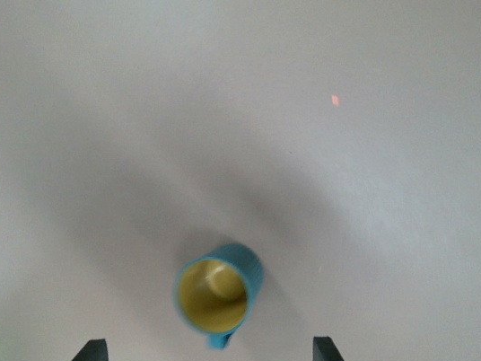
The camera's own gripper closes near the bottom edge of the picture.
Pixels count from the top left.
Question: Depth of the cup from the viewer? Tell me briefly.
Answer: The cup is at a depth of 0.437 meters.

